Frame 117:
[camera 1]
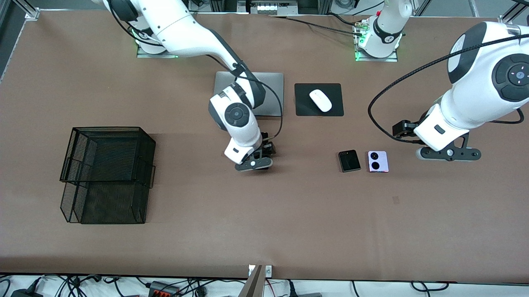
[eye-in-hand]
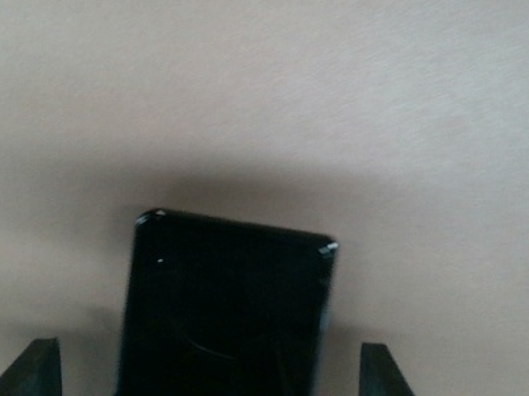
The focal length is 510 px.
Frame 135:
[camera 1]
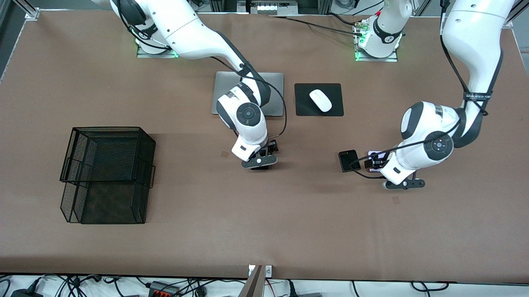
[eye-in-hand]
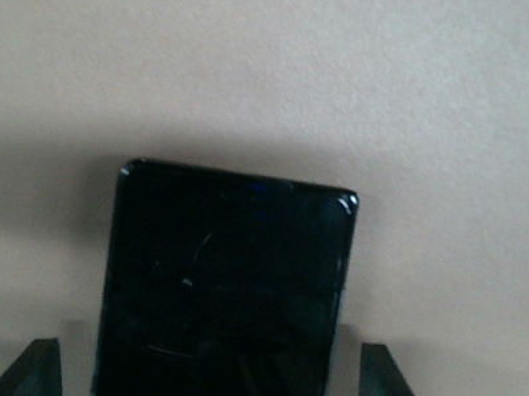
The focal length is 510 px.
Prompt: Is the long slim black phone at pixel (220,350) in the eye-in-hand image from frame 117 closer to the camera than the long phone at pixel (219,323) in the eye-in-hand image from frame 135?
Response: No.

